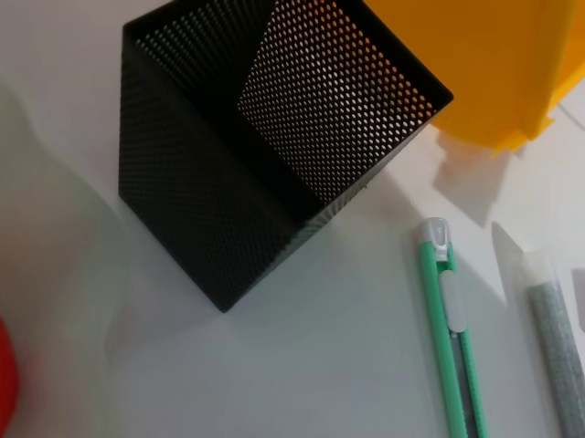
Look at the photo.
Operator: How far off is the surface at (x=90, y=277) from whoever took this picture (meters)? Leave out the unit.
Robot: 0.217
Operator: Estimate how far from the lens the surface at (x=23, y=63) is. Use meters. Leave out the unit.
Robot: 0.258
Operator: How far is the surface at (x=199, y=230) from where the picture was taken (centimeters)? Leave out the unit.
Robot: 19.9
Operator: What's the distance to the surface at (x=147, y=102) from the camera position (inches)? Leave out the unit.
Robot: 6.5
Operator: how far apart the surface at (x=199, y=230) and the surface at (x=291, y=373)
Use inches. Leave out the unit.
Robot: 3.2
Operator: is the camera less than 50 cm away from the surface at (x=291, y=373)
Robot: Yep
